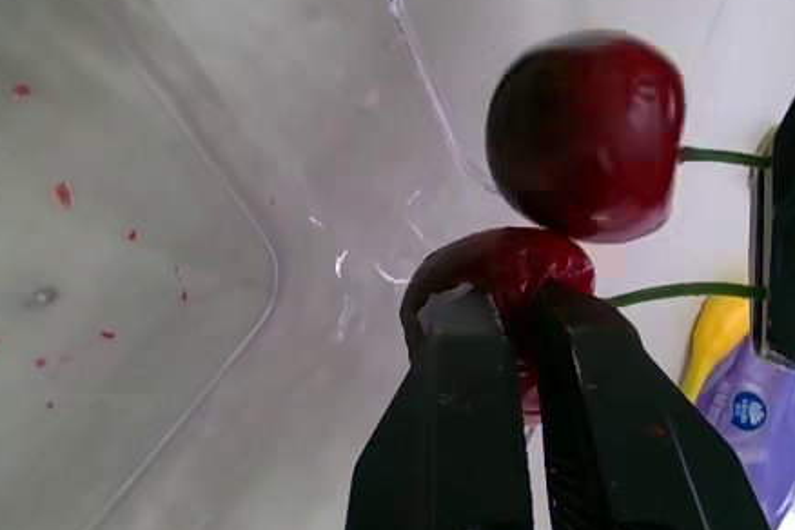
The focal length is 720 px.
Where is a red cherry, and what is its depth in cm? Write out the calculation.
Location: (587, 113)
Edge pixels: (568, 235), (599, 32)
Span in the image = √((599 − 568)² + (235 − 32)²) = 205 px
True span ≈ 2.9 cm
Distance = focal length × true span / span in the image = 720 × 2.9 / 205 = 10.2 cm
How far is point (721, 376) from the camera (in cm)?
47.0
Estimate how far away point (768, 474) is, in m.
0.45
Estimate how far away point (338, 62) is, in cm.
19.3
